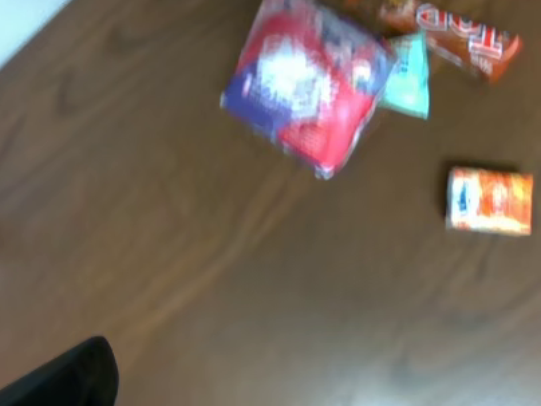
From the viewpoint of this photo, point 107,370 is 3.8 inches away.
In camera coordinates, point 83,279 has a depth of 19.4 inches.
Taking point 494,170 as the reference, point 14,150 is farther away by 4.6 inches.
